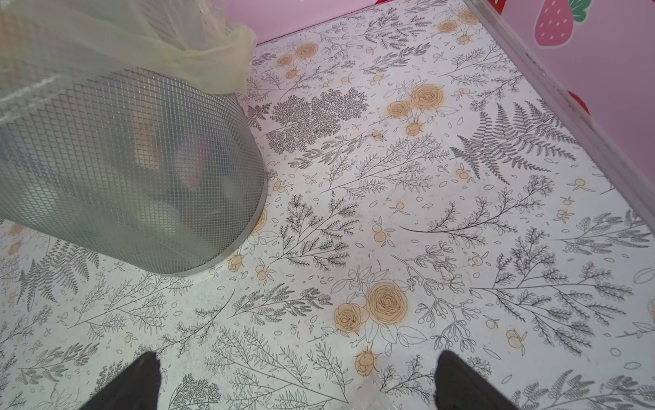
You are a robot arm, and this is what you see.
How far into the scene is the point at column 569, row 21, counting from the camera? Answer in centimeters.
40.3
More than 80 centimeters between the camera and the point at column 466, row 81? Answer yes or no.
no
Is the distance from the camera to the point at column 285, row 149 smaller than the distance from the camera to the point at column 371, row 50? Answer yes or no.
yes
So how far away from us is the point at column 172, row 109 in this picture? Answer in centimeters.
18.5
